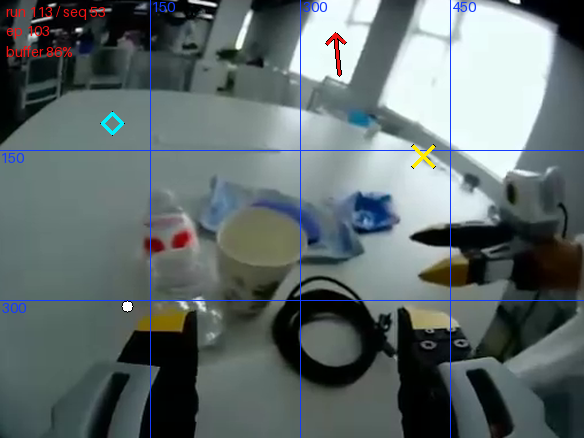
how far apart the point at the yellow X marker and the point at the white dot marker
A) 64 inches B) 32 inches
A
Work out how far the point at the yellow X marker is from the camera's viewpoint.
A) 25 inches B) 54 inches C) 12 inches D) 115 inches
B
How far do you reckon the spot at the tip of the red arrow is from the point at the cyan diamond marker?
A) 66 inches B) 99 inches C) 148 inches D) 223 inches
C
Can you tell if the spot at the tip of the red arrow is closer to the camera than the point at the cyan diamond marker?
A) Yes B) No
B
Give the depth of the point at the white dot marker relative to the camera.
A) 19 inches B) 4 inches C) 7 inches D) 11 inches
C
